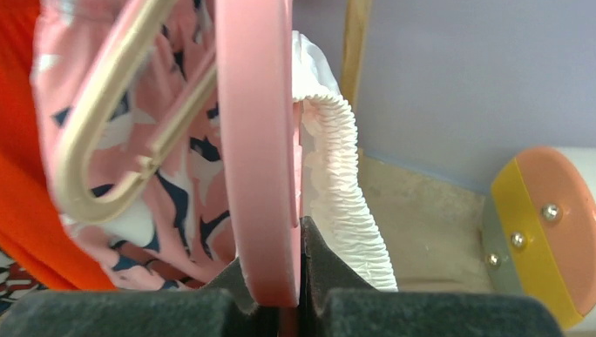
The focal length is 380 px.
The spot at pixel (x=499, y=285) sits 563 mm from the camera.
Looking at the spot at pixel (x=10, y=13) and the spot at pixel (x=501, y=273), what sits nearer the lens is the spot at pixel (x=10, y=13).
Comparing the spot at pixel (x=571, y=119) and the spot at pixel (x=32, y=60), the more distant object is the spot at pixel (x=571, y=119).
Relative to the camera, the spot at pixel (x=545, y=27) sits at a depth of 440 mm.
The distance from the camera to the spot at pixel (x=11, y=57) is 318 mm.
